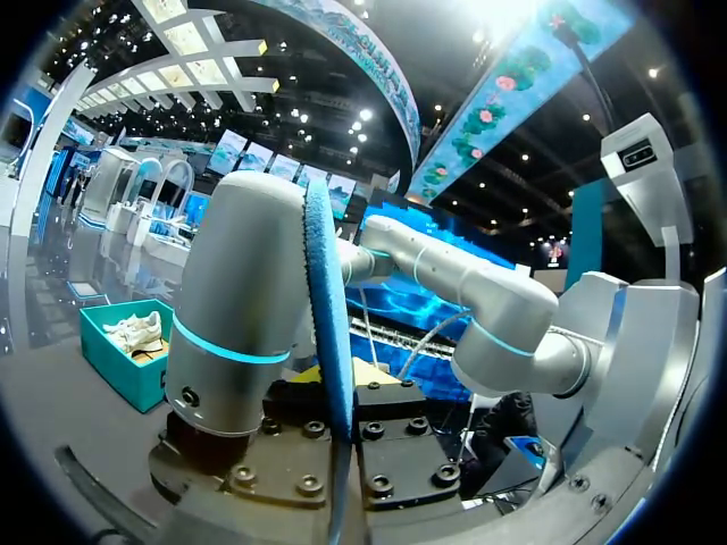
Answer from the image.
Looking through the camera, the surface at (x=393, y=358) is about 221 cm away.
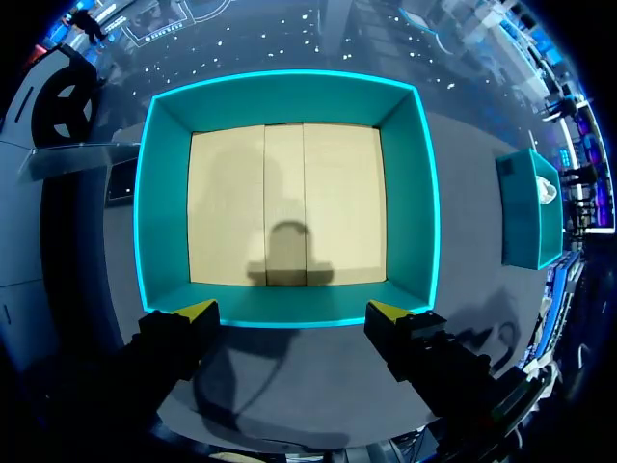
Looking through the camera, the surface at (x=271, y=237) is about 33 cm away.
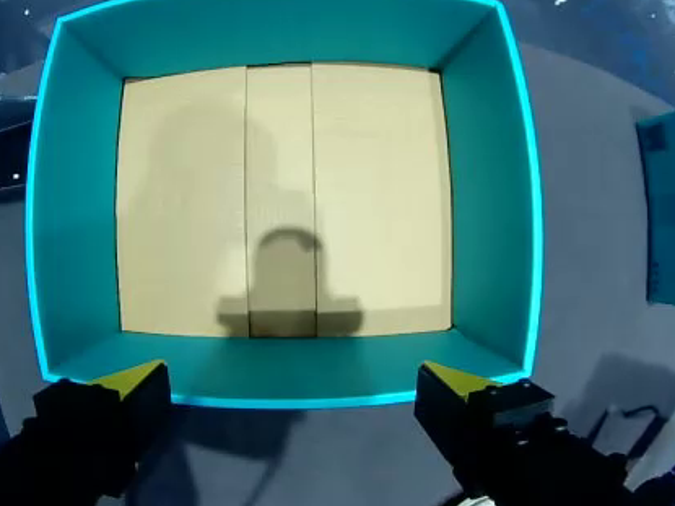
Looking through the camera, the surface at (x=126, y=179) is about 31 cm away.
